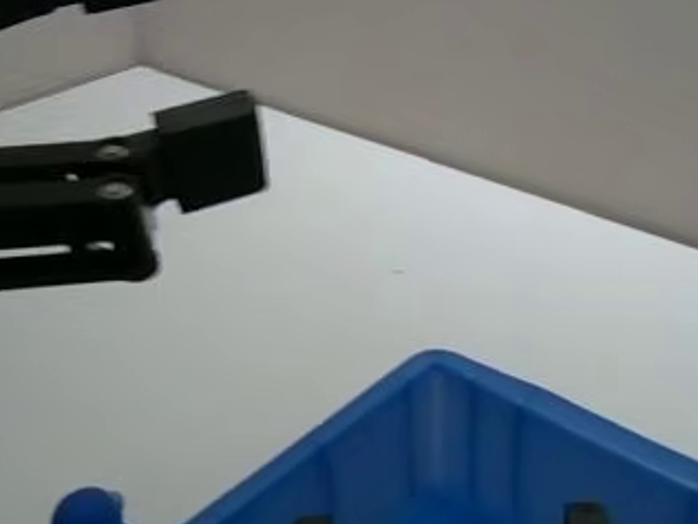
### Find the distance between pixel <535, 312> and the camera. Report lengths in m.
Looks like 0.499 m.

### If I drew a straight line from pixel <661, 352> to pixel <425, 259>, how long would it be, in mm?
I'd say 163 mm.

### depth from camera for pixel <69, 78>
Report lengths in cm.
Pixel <69, 78> sits about 85.2 cm away.

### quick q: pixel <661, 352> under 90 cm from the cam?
yes

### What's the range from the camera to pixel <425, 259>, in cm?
Depth: 55.6 cm.

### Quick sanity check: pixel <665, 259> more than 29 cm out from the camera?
yes

